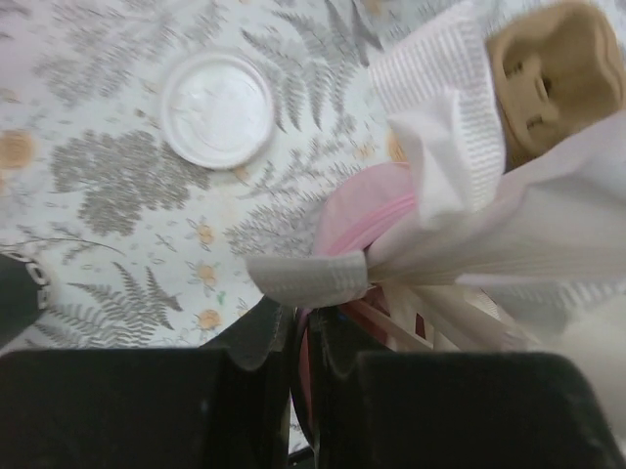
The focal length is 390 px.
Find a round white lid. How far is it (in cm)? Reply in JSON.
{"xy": [216, 98], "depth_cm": 30.9}
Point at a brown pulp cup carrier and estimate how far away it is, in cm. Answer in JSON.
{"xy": [558, 67], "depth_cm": 29.1}
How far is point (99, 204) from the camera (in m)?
0.321
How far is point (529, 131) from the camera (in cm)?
29.7
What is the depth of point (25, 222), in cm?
31.7
